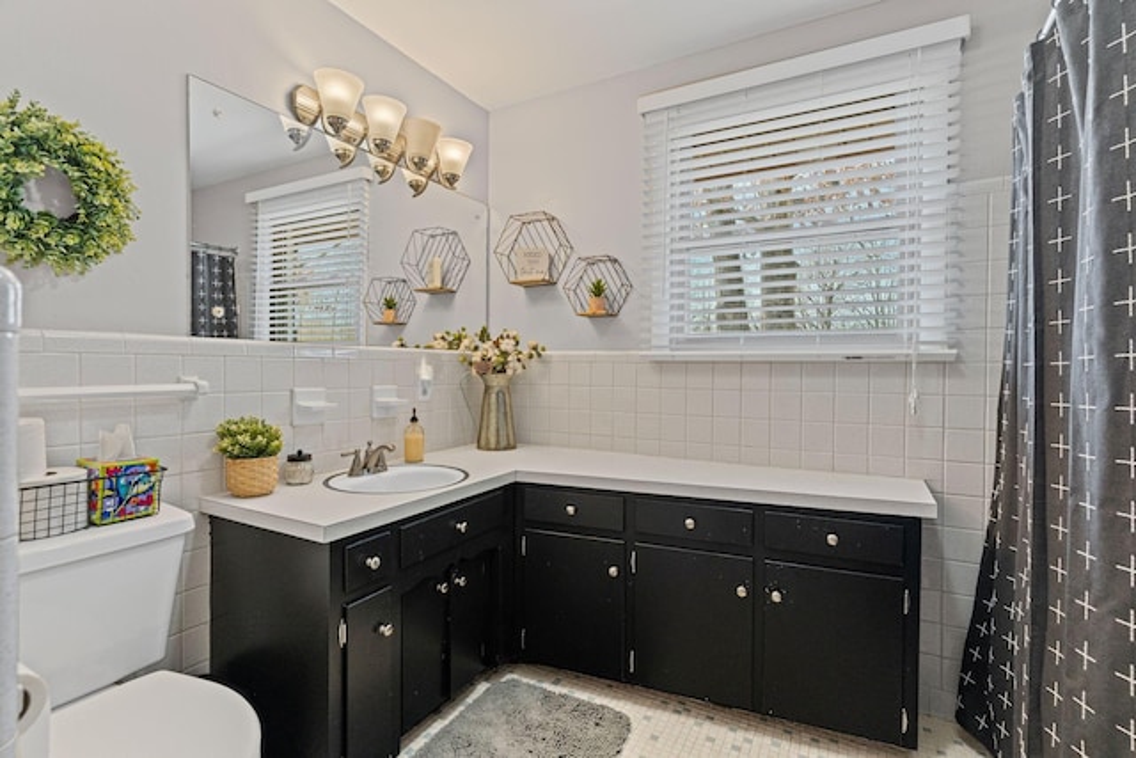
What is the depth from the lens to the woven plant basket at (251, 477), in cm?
167.9
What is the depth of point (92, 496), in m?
1.318
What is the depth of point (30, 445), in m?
1.267
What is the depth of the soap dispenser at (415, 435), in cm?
230.9
